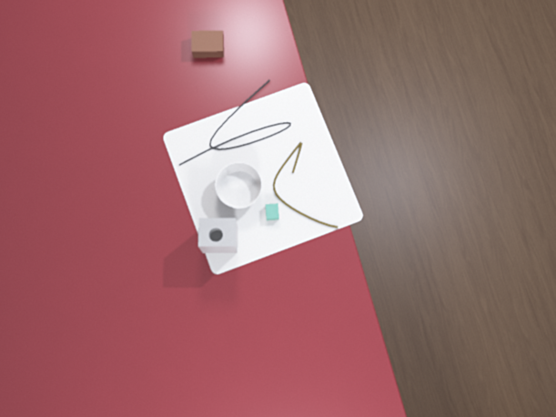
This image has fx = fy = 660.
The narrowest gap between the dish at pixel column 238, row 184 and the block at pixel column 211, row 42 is 21 cm.
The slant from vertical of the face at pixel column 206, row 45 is 90°.
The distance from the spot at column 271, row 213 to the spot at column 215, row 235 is 11 cm.
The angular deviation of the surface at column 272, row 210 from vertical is 90°.
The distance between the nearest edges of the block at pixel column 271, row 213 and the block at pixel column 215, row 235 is 5 cm.
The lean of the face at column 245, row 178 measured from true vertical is 89°.
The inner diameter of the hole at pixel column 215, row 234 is 2 cm.
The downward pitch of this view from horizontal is 78°.
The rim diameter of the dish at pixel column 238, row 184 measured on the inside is 8 cm.
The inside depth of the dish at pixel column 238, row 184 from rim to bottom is 3 cm.
